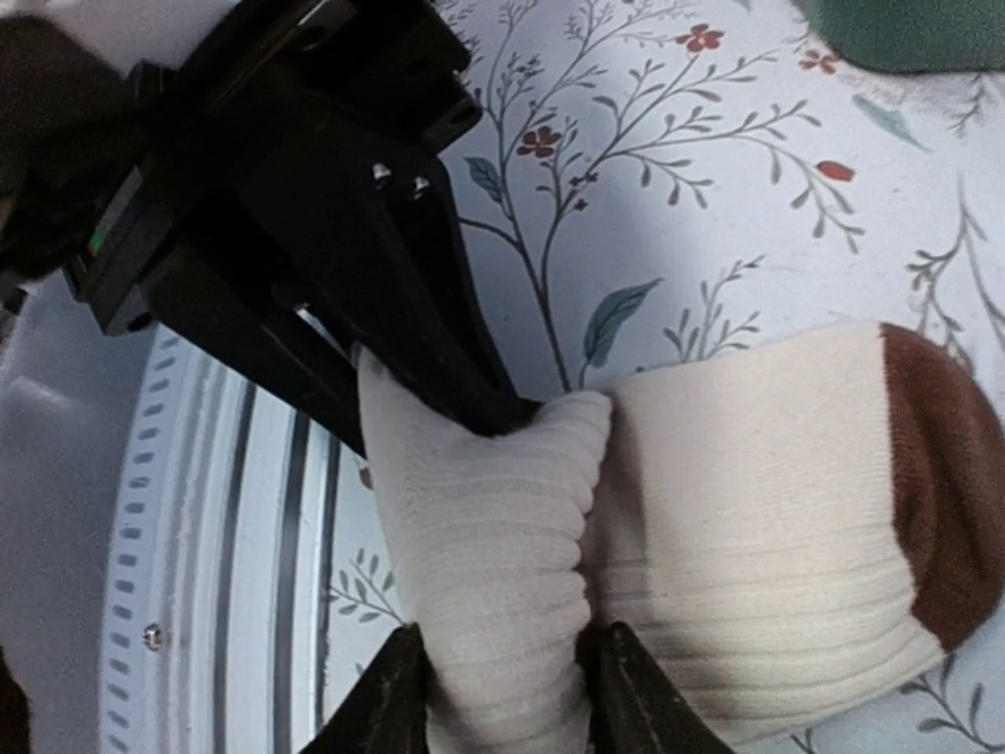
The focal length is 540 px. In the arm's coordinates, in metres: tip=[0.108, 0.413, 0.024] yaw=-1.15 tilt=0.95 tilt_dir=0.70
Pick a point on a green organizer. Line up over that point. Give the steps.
Green organizer: at (881, 35)
Going straight down, the gripper lands at: (511, 646)
Error right in the picture ≈ 0.130 m
Error up in the picture ≈ 0.146 m
Picture right, in the arm's axes = (cos(yaw), sin(yaw)) = (cos(-1.15), sin(-1.15)) = (0.408, -0.913)
Picture up, in the arm's axes = (-sin(yaw), cos(yaw)) = (0.913, 0.408)
Move = error right · picture right + error up · picture up = 0.130 · (0.408, -0.913) + 0.146 · (0.913, 0.408) = (0.186, -0.059) m
Target = tip + move = (0.108, 0.413) + (0.186, -0.059) = (0.294, 0.354) m
Length of the move = √(0.186² + (-0.059)²) = 0.195 m
Already lined up (within 0.02 m)? 0.195 ≥ 0.02, so no
